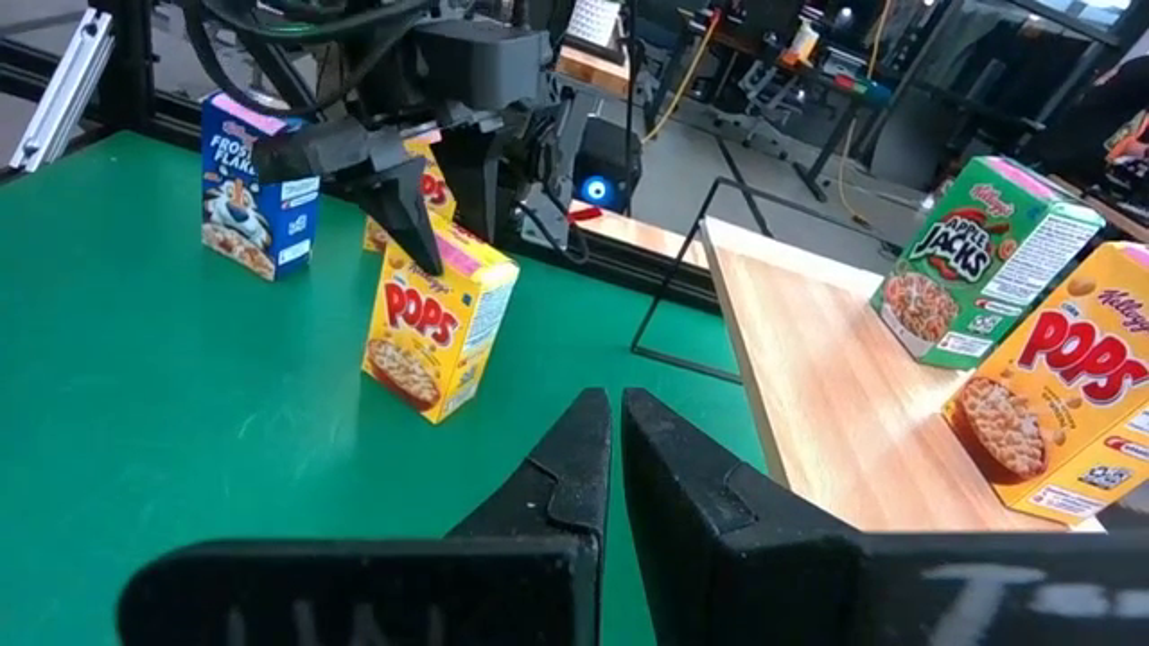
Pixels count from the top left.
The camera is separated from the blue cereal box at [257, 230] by 0.443m.
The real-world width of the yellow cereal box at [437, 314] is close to 0.081m.
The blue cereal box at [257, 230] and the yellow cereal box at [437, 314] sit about 0.183m from each other.
